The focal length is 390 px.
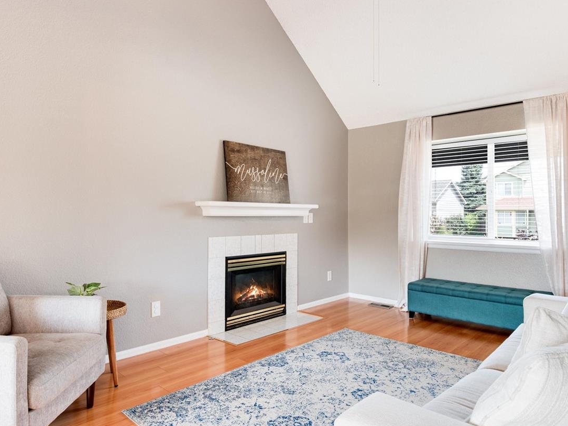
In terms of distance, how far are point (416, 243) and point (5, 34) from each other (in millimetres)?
4348

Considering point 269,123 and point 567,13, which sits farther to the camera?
point 269,123

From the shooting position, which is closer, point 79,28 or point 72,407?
point 72,407

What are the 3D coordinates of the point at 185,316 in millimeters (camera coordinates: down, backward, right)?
(930, -3516, -891)

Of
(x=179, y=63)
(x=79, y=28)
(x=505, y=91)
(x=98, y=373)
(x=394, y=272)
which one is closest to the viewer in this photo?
(x=98, y=373)

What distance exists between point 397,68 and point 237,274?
9.19 feet

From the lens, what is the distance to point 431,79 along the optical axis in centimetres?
430

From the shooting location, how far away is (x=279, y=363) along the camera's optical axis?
9.91 feet

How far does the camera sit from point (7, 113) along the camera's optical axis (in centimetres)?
247

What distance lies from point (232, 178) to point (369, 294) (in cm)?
262

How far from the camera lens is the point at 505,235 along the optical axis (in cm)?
442

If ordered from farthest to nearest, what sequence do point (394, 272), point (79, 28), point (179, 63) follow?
point (394, 272) > point (179, 63) > point (79, 28)

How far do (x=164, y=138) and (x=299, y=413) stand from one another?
2.37 meters

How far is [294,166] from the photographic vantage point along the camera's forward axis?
4651 mm

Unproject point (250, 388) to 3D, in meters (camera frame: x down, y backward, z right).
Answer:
(1.15, -2.58, -0.23)

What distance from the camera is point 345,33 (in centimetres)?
417

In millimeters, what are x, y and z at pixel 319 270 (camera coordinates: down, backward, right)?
(729, -5014, 438)

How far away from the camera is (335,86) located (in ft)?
16.1

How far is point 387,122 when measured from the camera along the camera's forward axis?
5142 mm

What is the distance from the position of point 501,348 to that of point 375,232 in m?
2.98

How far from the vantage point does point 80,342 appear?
208cm

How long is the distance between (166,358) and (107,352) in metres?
0.46
